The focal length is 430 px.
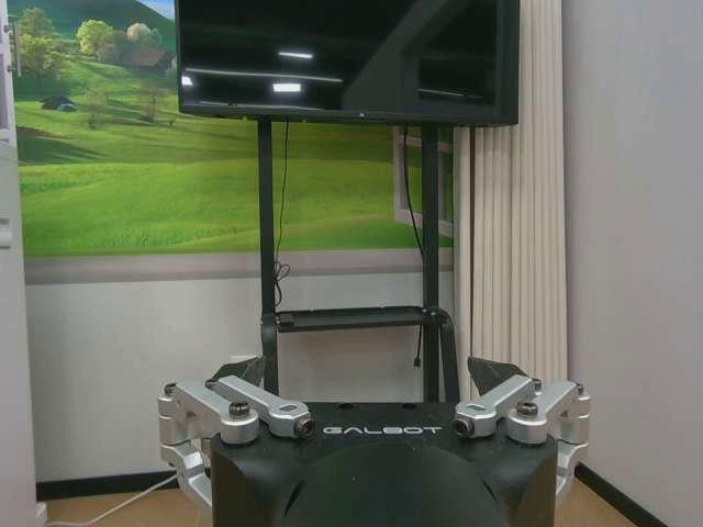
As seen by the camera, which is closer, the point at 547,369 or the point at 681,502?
the point at 681,502

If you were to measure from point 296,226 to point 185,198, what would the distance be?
0.36 m

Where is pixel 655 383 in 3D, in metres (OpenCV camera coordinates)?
(0.831, 0.313, 1.145)

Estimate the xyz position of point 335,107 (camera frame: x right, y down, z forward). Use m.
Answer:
(-0.028, -0.440, 1.175)

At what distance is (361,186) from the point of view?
4.742 feet

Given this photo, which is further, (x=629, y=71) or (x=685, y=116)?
(x=629, y=71)

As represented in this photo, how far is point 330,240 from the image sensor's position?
144.3 cm

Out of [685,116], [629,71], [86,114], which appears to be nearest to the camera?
[685,116]

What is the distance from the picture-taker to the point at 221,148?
1370 mm

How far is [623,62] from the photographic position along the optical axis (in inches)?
47.20

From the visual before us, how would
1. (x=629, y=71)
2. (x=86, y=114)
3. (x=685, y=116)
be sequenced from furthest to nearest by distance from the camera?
(x=86, y=114) → (x=629, y=71) → (x=685, y=116)

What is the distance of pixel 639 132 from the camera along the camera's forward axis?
1158mm

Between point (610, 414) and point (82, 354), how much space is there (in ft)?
5.42

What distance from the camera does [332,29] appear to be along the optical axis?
1.16m

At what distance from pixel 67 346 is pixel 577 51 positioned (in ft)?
6.14

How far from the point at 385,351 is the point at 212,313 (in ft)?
1.97

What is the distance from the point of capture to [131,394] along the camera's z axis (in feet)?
4.55

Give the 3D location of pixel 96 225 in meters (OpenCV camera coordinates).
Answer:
(-0.778, -0.130, 1.332)

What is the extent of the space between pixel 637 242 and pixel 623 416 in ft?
1.69

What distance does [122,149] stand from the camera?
132.7 cm

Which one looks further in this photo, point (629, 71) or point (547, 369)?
point (547, 369)

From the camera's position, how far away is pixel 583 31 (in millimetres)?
1332

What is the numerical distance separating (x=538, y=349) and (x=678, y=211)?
22.92 inches
